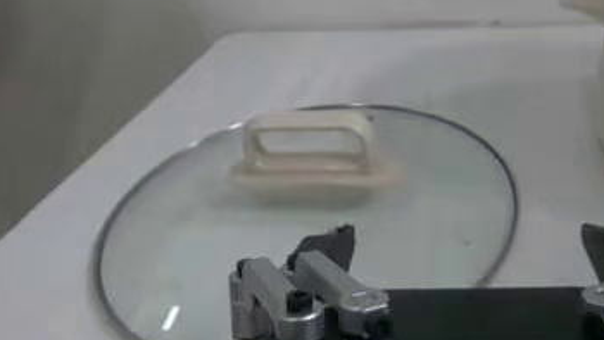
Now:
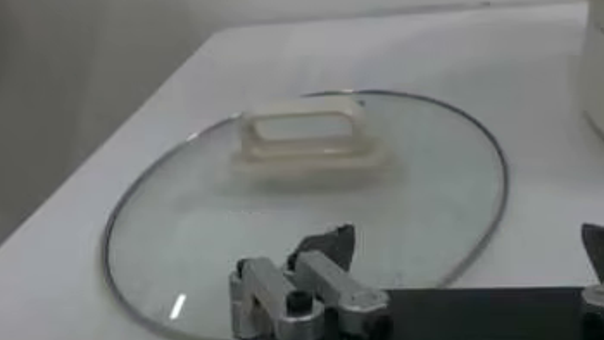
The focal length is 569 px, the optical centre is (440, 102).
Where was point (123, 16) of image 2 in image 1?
[130, 16]
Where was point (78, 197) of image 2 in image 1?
[73, 201]
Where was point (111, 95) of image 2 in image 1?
[112, 95]
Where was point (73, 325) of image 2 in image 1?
[59, 339]
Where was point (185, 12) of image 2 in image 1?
[193, 16]
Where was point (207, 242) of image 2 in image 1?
[204, 256]
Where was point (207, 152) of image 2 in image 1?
[208, 161]
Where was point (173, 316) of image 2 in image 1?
[165, 328]
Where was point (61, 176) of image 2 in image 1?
[56, 175]
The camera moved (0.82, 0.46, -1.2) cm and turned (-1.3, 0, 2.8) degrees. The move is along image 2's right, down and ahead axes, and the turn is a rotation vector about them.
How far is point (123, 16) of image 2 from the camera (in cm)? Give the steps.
Match in image 1: (130, 16)
Lens distortion: small
Without the rotation = (130, 16) rotated by (1.3, 0, -2.8) degrees = (125, 18)
Disparity in x = 125 − 123 = 2 px, too small to triangulate
Depth ≈ 76.0 cm
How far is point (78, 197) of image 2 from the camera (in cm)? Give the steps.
Match in image 1: (73, 201)
Lens distortion: small
Without the rotation = (73, 201) rotated by (1.3, 0, -2.8) degrees = (79, 205)
Disparity in y = 205 − 197 = 8 px, too small to triangulate
Depth ≈ 43.2 cm
